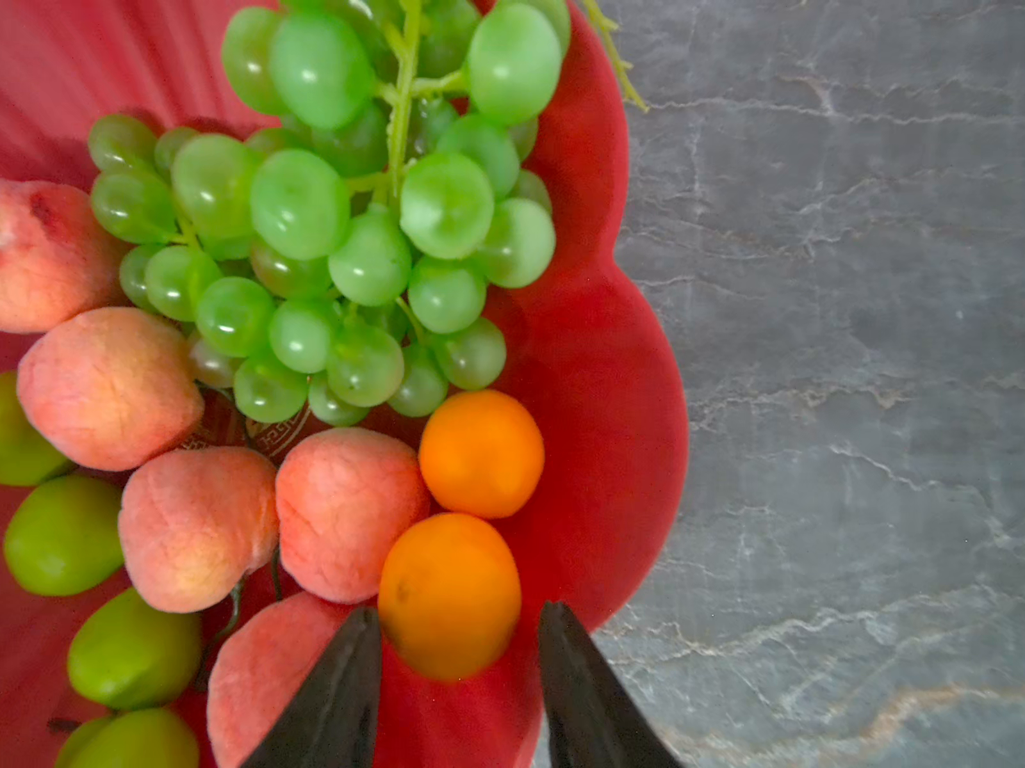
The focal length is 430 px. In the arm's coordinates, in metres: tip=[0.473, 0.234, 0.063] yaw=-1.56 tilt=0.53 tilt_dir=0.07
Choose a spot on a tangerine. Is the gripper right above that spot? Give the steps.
Tangerine: at (450, 571)
Where the gripper would land: (460, 628)
Offset right in the image: about -0.002 m
Offset up in the image: about 0.013 m
Image right, in the arm's axes = (cos(yaw), sin(yaw)) = (cos(-1.56), sin(-1.56)) = (0.011, -1.000)
Image up, in the arm's axes = (-sin(yaw), cos(yaw)) = (1.000, 0.011)
Move = offset right * image right + offset up * image up = -0.002 * (0.011, -1.000) + 0.013 * (1.000, 0.011) = (0.013, 0.002) m
Goal = tip + move = (0.473, 0.234) + (0.013, 0.002) = (0.486, 0.236) m
Length of the move = sqrt(0.013^2 + 0.002^2) = 0.013 m
Lined up (within 0.02 m)? 0.013 < 0.02, so yes
